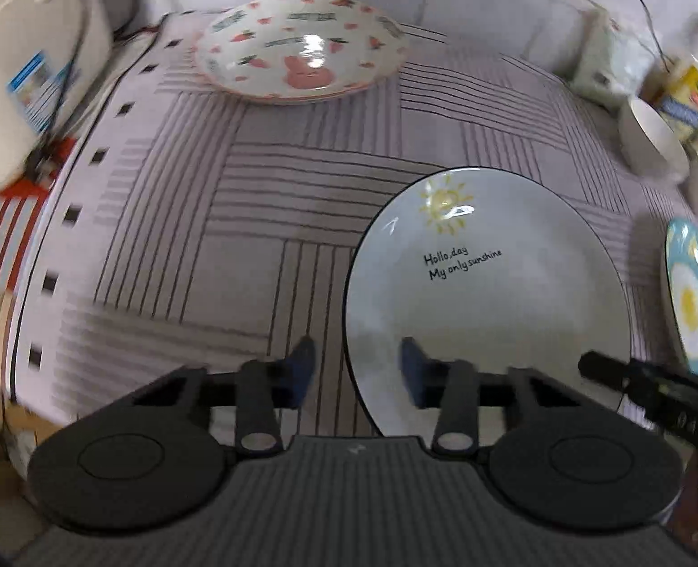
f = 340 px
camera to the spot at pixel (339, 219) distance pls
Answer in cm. 21.5 cm
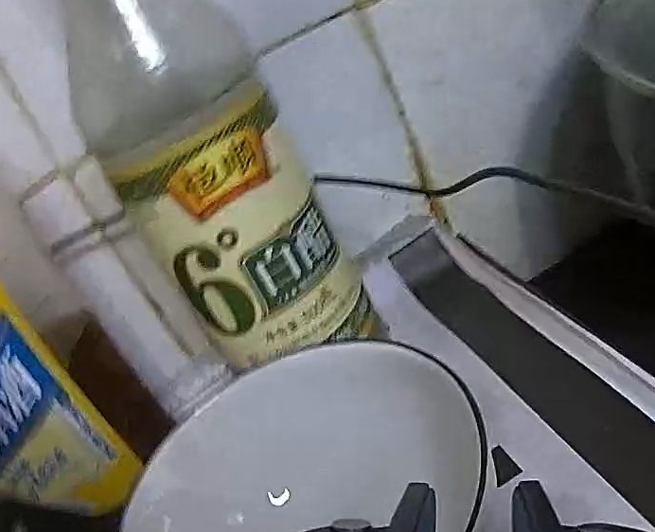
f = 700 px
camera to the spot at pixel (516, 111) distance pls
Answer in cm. 36.7 cm
